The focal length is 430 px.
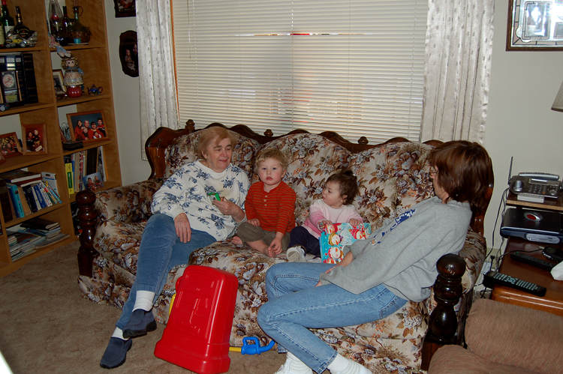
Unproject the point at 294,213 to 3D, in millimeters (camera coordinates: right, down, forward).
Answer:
(80, 159, 2596)

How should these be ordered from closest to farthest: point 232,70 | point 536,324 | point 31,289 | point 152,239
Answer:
point 536,324 → point 152,239 → point 31,289 → point 232,70

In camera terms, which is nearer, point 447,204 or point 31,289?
point 447,204

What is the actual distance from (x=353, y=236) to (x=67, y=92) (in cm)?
269

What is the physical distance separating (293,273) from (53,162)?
241 centimetres

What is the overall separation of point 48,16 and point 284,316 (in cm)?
314

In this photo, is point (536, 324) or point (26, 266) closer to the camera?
point (536, 324)

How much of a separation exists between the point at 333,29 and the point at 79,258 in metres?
2.19

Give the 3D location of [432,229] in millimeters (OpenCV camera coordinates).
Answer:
(553, 156, 1566)

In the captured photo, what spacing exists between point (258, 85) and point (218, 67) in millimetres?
380

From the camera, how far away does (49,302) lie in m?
2.63

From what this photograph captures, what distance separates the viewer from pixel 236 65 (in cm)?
328

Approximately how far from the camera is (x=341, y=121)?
118 inches

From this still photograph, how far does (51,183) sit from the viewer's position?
11.0ft

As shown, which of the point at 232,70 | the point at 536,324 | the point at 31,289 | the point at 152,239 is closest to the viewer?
the point at 536,324

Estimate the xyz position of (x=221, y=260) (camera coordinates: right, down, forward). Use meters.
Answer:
(-0.30, 0.37, 2.16)

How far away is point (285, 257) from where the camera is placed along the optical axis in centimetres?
223

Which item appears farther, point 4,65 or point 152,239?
point 4,65

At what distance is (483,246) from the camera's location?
208cm

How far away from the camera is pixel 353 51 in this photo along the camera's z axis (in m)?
2.86

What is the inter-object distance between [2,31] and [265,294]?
98.6 inches

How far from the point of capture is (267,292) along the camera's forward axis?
1.94 metres

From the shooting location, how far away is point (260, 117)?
3.28 metres
